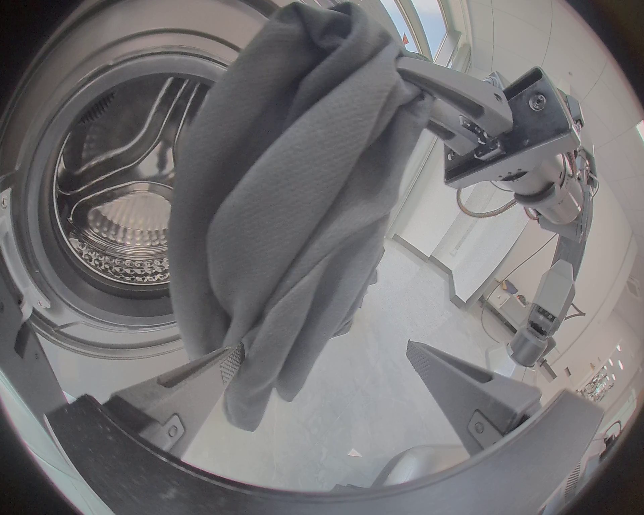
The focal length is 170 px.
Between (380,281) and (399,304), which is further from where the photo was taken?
(380,281)

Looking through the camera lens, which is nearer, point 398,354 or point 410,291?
point 398,354

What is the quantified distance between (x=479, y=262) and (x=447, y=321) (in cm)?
83.3

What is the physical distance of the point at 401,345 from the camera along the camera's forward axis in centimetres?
80.0

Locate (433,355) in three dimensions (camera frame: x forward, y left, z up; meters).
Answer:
(0.073, -0.058, -0.051)

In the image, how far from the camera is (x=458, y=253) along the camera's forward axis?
203.5 centimetres

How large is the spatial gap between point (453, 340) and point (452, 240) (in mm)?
1564

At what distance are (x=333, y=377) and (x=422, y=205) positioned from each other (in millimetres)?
2011

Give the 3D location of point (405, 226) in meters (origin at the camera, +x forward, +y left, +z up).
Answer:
(2.024, -1.043, 0.376)

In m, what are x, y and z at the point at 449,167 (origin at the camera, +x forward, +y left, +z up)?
(0.117, -0.109, 0.076)

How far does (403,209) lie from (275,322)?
85.43 inches

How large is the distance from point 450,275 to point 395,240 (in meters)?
0.94

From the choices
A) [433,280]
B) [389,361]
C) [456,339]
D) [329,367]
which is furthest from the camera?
[433,280]

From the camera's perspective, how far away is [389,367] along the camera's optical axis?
2.162 ft

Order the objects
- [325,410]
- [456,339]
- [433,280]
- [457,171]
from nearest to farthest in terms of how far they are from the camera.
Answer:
[457,171] < [325,410] < [456,339] < [433,280]

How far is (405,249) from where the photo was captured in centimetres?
218.2

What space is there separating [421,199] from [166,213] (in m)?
2.20

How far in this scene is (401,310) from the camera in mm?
1067

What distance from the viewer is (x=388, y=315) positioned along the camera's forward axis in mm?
967

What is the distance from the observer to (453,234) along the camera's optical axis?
1.99 metres

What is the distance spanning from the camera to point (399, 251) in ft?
6.62

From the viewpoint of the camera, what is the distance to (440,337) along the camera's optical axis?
38.58 inches

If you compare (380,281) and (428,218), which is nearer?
(380,281)
